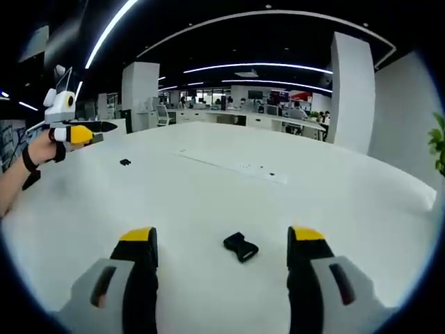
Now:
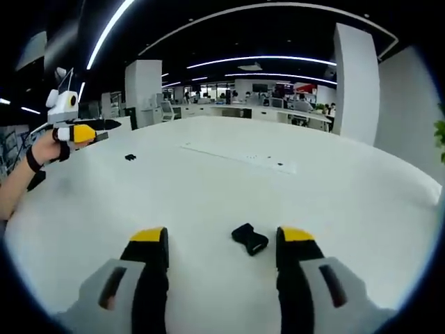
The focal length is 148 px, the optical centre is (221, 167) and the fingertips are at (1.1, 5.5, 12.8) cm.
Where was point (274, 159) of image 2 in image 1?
[267, 169]
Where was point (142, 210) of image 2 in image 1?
[136, 214]
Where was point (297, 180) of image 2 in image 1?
[289, 190]
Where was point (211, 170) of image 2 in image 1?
[204, 178]
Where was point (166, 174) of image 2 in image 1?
[160, 180]
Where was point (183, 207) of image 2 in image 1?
[175, 212]
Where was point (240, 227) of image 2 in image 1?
[231, 236]
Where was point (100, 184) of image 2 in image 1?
[95, 187]
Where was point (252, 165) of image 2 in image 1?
[245, 174]
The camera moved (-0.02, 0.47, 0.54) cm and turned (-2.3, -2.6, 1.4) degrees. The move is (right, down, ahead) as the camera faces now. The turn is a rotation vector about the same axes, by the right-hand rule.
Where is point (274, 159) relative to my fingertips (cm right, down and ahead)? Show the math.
Match in image 1: (267, 169)
Lens distortion: small
With the camera's turn undone = (267, 169) rotated by (2.3, 2.6, -1.4) degrees = (274, 162)
Shift in y = 162 - 159 = 3 px, too small to triangulate
Estimated depth ≈ 28.2 cm
Right of the camera ≈ 10.7 cm
Down from the camera ≈ -1.6 cm
Offset = (right, down, depth) - fingertips = (10.7, -1.6, 28.2) - (1.1, 5.5, 12.8) = (9.6, -7.1, 15.4) cm
Between the fingers? no
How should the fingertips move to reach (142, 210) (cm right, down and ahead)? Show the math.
Match in image 1: (136, 214)
Lens distortion: too large to triangulate
Estimated depth ≈ 15.2 cm
Right of the camera ≈ -9.4 cm
Down from the camera ≈ 5.1 cm
Offset = (right, down, depth) - fingertips = (-9.4, 5.1, 15.2) - (1.1, 5.5, 12.8) = (-10.5, -0.4, 2.4) cm
Between the fingers? no
